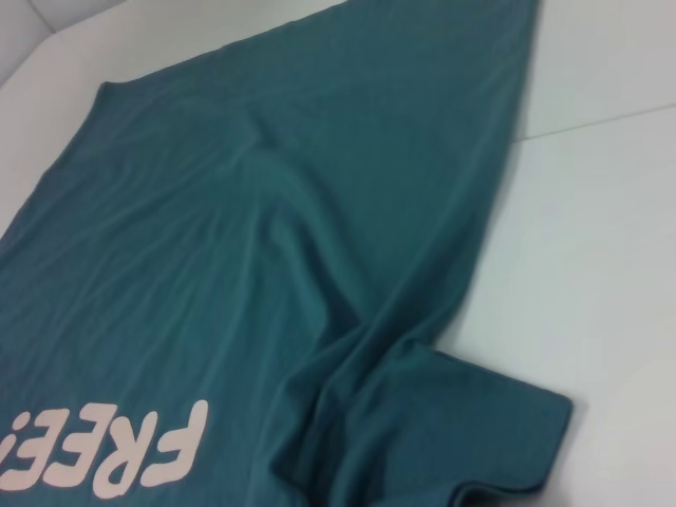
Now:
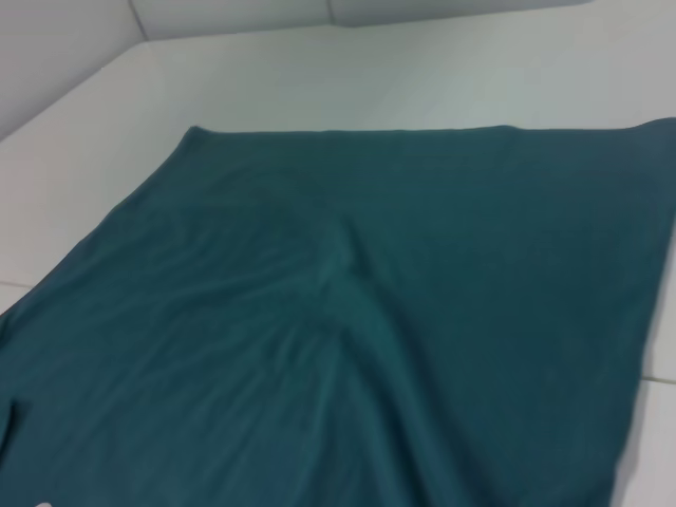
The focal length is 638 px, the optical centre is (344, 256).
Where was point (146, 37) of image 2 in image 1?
[53, 30]
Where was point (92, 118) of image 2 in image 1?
[15, 111]
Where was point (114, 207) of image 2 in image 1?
[46, 173]
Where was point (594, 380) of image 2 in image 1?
[475, 156]
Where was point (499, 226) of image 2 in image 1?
[384, 68]
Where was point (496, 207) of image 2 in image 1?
[381, 53]
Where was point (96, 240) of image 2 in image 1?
[34, 203]
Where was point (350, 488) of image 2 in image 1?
[279, 306]
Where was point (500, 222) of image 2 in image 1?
[385, 64]
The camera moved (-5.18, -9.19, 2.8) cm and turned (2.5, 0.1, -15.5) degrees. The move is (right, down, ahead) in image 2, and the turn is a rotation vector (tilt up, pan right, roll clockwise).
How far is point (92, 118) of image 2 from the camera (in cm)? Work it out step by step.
Same point in image 1: (15, 111)
Lens distortion: small
With the camera's turn undone = (15, 111) rotated by (-2.5, -0.1, 15.5) degrees = (64, 58)
Parallax in y = 58 − 118 = -60 px
Pixels from centre = 58 − 256 = -198 px
Depth = (focal length × move down − pixels from centre × move ahead) ÷ parallax = (638 × (-9.19) − (-198) × 2.8) ÷ (-60) = (-5863.22 − (-554.4)) ÷ (-60) = -5308.82 ÷ (-60) = 88.5 cm
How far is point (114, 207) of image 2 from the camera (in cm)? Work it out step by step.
Same point in image 1: (46, 173)
Lens distortion: small
With the camera's turn undone = (46, 173) rotated by (-2.5, -0.1, 15.5) degrees = (76, 125)
Parallax in y = 125 − 207 = -82 px
Pixels from centre = 125 − 256 = -131 px
Depth = (focal length × move down − pixels from centre × move ahead) ÷ parallax = (638 × (-9.19) − (-131) × 2.8) ÷ (-82) = (-5863.22 − (-366.8)) ÷ (-82) = -5496.42 ÷ (-82) = 67.0 cm
